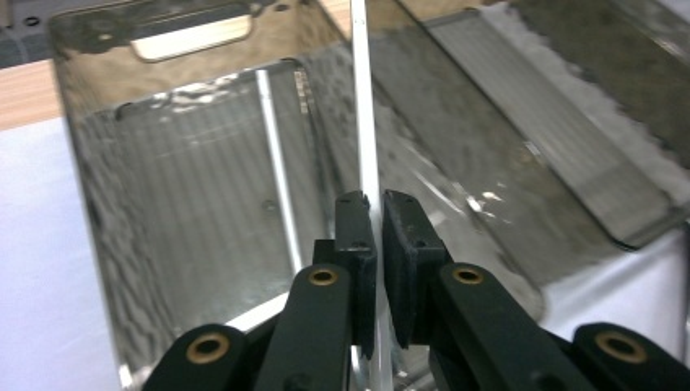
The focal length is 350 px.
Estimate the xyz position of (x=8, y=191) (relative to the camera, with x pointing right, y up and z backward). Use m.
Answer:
(-0.216, 0.003, -0.226)

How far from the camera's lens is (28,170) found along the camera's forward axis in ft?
0.77

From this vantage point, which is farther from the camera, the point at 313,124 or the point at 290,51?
the point at 290,51

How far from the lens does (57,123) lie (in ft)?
0.83

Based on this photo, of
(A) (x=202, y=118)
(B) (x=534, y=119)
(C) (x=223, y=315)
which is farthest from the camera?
(B) (x=534, y=119)

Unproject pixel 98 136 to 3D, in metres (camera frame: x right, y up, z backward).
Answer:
(-0.141, 0.034, -0.200)

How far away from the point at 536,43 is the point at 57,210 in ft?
1.31

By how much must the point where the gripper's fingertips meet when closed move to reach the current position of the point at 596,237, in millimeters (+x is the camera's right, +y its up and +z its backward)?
(109, -12, -51)

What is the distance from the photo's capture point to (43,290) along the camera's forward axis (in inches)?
7.80

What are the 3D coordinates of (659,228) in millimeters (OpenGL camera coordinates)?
(171, -18, -190)

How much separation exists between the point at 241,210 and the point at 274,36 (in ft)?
0.48

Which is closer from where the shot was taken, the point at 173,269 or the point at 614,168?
the point at 173,269

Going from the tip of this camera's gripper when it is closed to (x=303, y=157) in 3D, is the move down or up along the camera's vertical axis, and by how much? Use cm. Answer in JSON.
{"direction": "up", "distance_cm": 3.5}

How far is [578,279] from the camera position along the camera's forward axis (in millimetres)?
231

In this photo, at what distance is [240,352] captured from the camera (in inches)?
2.02

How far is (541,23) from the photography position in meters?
0.31

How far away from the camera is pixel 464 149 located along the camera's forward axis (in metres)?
0.23

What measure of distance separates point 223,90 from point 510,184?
0.22m

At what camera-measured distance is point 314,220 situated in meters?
0.23

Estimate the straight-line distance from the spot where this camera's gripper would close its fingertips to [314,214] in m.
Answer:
0.12

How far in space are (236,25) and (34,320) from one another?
0.739ft

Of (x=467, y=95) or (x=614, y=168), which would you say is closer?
(x=467, y=95)

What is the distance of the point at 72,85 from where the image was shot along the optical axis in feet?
0.63

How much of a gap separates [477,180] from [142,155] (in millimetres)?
229

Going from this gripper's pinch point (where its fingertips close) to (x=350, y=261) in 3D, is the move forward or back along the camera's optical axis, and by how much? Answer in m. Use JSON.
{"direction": "back", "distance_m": 0.041}

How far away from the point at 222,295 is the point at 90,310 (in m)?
0.07

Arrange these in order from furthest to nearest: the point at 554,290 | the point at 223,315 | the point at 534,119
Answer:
the point at 534,119
the point at 554,290
the point at 223,315
